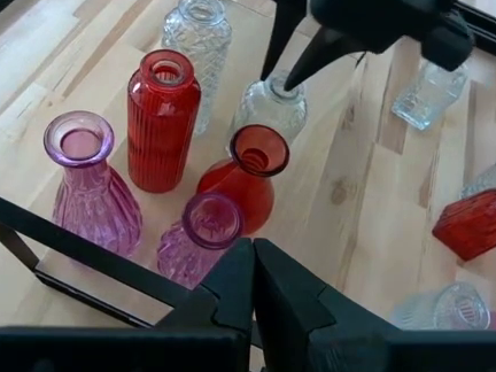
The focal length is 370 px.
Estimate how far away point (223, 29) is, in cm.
28.0
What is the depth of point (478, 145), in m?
0.525
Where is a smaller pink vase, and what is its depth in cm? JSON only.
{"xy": [200, 237], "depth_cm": 21.4}
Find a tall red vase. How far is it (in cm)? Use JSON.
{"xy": [164, 93], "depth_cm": 23.8}
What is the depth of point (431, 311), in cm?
32.8
